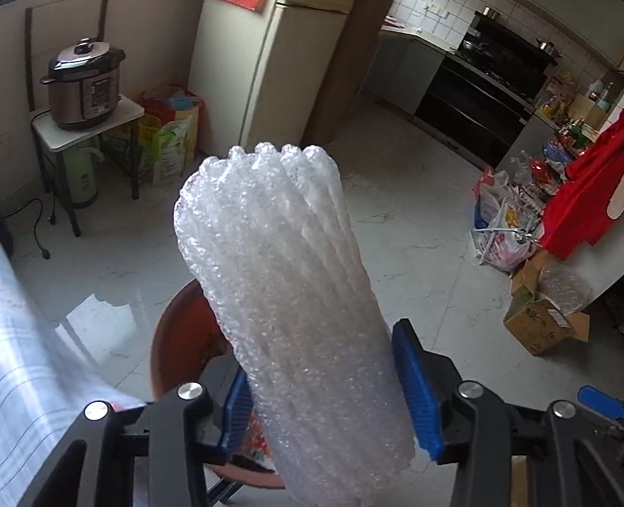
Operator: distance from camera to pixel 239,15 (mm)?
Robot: 1042 mm, roughly.
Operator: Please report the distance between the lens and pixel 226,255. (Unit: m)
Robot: It's 0.092 m away.
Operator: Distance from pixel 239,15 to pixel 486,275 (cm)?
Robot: Just about 183.7 cm.
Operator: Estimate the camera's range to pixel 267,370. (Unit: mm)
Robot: It's 91 mm away.
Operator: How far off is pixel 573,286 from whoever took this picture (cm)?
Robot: It's roughly 135.0 cm from the lens.
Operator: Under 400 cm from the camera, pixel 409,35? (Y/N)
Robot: Y
